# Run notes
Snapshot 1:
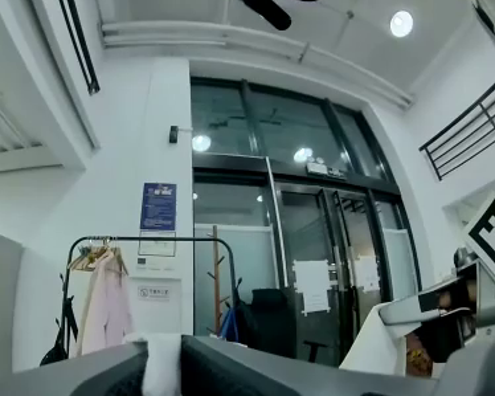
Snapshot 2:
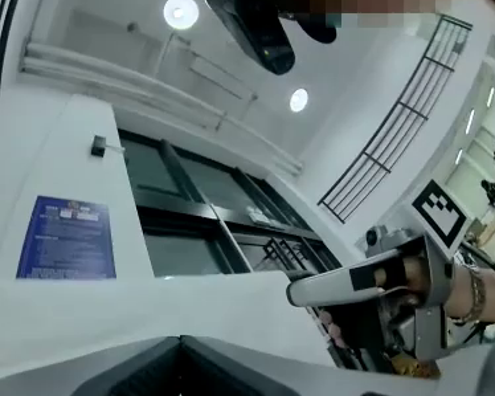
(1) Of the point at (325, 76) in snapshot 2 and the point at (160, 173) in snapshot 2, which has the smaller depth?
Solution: The point at (160, 173) in snapshot 2.
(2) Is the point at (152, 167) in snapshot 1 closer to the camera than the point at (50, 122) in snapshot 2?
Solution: No.
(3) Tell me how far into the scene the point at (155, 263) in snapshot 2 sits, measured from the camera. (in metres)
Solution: 1.16m.
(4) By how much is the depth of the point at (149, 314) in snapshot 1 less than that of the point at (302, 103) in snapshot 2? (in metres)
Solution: 3.40m.
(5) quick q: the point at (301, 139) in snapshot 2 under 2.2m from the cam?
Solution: No.
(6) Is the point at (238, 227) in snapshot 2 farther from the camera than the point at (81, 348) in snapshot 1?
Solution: Yes.
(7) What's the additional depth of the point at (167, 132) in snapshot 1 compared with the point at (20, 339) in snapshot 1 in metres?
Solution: 1.40m.
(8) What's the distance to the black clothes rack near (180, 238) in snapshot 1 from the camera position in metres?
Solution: 1.19m.
